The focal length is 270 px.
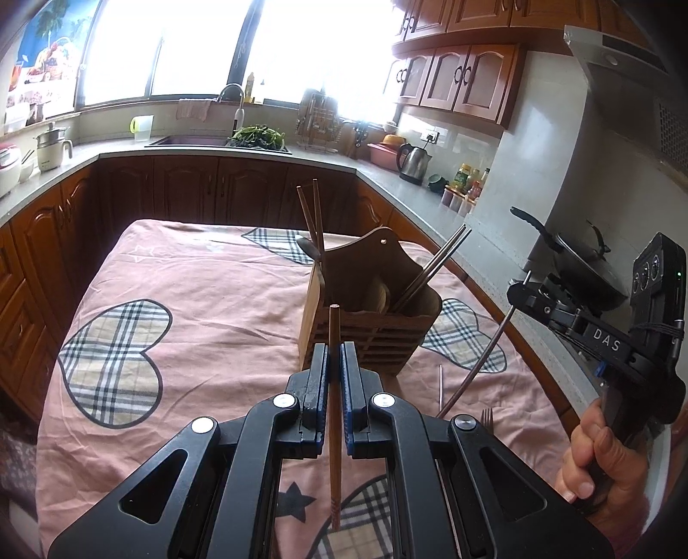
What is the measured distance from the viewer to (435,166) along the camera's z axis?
57.98 inches

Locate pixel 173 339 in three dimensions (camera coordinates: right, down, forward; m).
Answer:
(-0.207, 0.076, 0.301)

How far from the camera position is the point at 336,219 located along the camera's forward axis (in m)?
1.475

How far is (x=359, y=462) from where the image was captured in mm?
238

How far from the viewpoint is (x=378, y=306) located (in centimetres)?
28.0

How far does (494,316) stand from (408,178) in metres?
1.132

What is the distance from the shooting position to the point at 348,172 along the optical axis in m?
1.321

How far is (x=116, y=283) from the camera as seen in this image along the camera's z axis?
1.107 feet

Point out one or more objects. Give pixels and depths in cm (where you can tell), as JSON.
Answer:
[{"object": "brown wooden chopstick", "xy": [334, 326], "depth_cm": 12.7}, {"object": "wok", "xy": [580, 257]}, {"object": "pink cloth", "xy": [193, 301], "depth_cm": 36.8}, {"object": "wooden utensil holder", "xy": [369, 318], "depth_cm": 27.6}, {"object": "metal chopstick", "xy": [440, 385], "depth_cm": 35.3}, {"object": "sink", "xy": [193, 140]}]

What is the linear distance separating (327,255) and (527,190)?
2.880ft

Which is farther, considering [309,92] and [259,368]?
[309,92]

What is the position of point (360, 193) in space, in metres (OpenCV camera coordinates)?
(0.147, -0.444, 1.271)

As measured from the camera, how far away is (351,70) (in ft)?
5.093

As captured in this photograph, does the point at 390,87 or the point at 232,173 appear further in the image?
the point at 390,87

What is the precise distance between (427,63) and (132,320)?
1722 mm

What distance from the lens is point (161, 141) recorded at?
113.7cm

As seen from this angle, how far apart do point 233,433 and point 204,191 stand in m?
1.379
